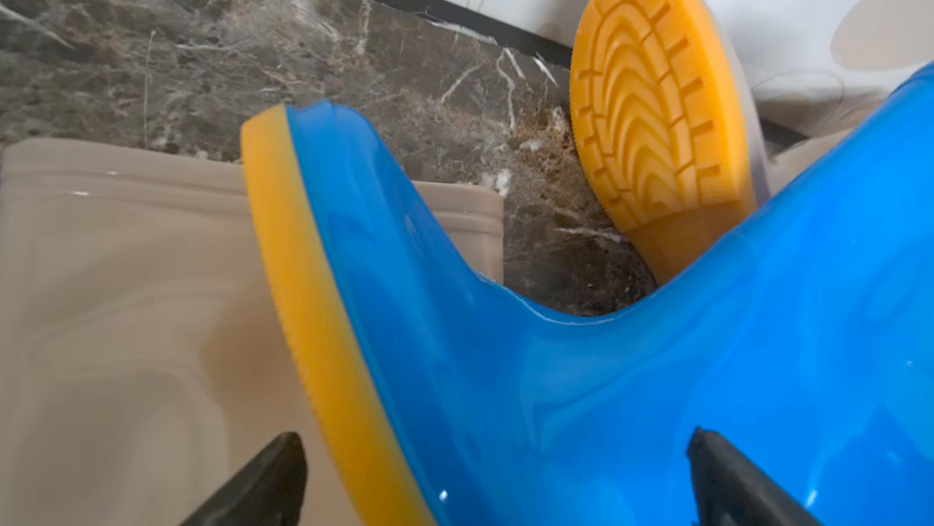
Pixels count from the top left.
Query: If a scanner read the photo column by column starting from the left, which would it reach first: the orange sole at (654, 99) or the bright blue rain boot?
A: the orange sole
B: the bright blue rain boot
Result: A
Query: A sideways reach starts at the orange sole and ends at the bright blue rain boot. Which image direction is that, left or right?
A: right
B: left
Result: A
